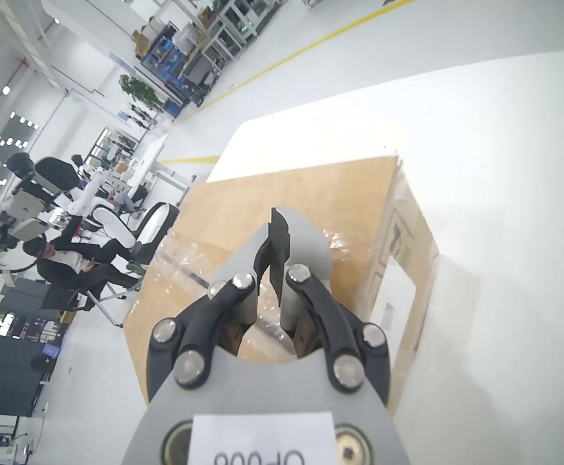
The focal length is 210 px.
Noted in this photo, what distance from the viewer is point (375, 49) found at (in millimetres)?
1447

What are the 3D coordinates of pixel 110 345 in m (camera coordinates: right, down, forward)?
(-1.824, 1.369, 2.211)

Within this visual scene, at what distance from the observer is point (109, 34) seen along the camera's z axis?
3855 millimetres

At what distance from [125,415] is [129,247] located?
139.8 centimetres

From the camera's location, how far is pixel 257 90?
8.753 feet

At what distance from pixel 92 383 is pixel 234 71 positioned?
515.4 centimetres

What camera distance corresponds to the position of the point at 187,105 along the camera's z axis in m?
5.24

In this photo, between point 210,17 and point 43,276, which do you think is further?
point 210,17

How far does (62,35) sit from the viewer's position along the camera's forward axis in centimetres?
447.5

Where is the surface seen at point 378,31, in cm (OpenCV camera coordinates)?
(80.8, -148.3, 152.0)

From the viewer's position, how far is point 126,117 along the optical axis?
5597 mm

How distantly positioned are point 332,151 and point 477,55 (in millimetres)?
1253

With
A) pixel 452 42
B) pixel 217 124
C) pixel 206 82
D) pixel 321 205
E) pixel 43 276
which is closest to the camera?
pixel 321 205

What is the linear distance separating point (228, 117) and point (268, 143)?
2739 mm

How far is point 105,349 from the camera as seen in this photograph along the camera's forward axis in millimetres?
2237

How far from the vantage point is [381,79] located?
129.0 cm

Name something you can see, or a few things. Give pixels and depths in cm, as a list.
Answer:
- box [309, 197]: 16.1 cm

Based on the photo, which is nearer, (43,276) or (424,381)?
(424,381)
